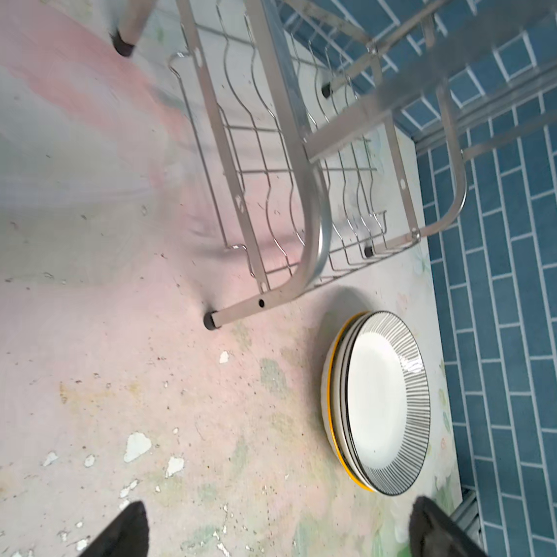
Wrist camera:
From the end effector fingertips to the black-striped plate at <379, 403> it is 37 centimetres.
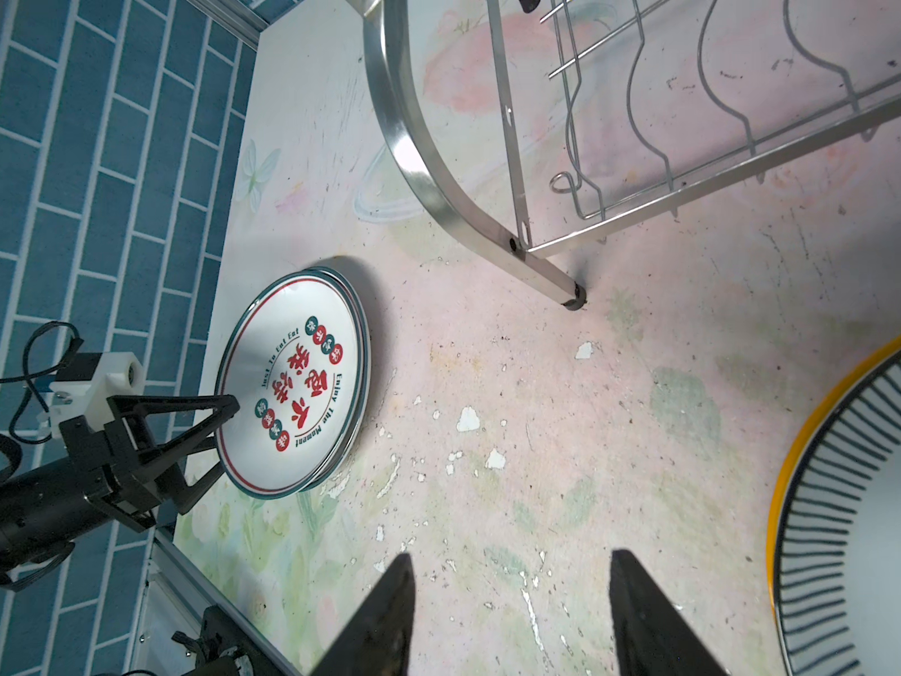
From the end effector fingertips to the striped plate at <893, 497> it is 15 centimetres.
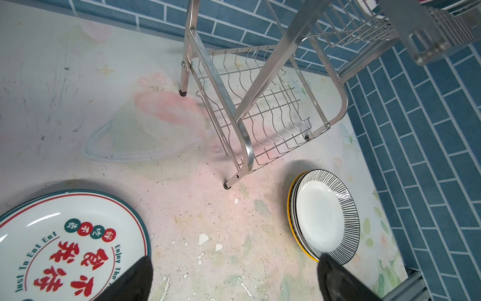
From the end effector fingertips to the yellow-edged plate at <288, 208> it is 31 centimetres.
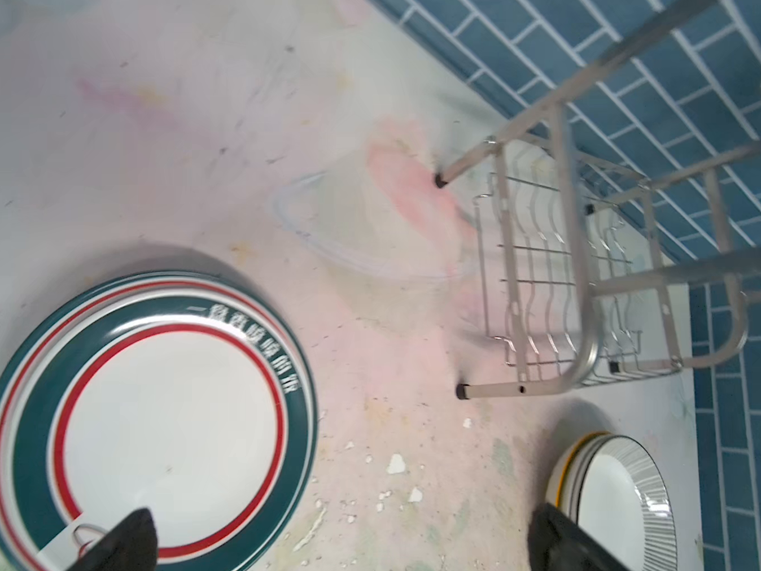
From the end effector fingertips to the yellow-edged plate at <559, 476> it is 42 centimetres.
